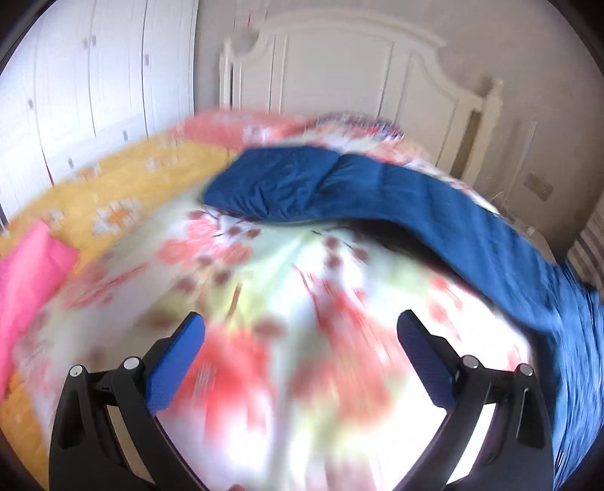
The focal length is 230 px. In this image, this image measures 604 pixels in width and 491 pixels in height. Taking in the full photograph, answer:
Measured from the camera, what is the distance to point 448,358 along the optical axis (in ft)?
0.209

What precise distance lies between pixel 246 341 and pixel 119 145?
1689mm

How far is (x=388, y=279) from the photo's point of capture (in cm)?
15.0

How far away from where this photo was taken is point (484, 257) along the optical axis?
0.166m

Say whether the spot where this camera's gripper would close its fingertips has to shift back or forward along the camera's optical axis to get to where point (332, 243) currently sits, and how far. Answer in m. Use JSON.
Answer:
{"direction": "forward", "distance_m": 0.037}

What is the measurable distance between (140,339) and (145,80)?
1.709 meters

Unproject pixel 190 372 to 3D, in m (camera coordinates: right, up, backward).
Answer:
(-0.057, -0.064, -0.098)

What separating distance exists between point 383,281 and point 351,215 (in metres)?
0.061

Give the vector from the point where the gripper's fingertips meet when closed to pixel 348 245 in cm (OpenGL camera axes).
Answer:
(3.5, 3.7, -3.7)

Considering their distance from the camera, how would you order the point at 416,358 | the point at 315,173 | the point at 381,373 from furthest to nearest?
the point at 315,173 > the point at 381,373 > the point at 416,358

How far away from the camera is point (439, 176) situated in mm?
295

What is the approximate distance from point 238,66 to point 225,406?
1.513 meters

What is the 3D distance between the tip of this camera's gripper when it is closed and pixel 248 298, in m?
0.031

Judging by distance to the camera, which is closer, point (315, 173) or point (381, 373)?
point (381, 373)

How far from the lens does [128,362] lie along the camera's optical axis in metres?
0.060

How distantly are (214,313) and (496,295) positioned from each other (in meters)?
0.222

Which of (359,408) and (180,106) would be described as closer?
(359,408)

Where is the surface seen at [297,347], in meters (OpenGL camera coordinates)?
(-0.002, -0.053, -0.116)

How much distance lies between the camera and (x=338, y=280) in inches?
5.76

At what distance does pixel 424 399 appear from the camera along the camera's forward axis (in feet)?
0.321

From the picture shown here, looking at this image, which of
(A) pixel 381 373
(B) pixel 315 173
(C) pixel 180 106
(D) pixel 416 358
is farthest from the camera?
(C) pixel 180 106

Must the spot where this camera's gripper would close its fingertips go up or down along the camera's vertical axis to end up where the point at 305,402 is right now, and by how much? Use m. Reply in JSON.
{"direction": "down", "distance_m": 0.042}

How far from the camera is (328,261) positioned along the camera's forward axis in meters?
0.155

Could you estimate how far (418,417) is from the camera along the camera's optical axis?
91 mm

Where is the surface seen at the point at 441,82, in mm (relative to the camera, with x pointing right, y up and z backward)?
(583, 681, -643)

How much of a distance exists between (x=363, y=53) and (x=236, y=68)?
2.498 feet

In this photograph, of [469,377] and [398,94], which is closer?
[469,377]
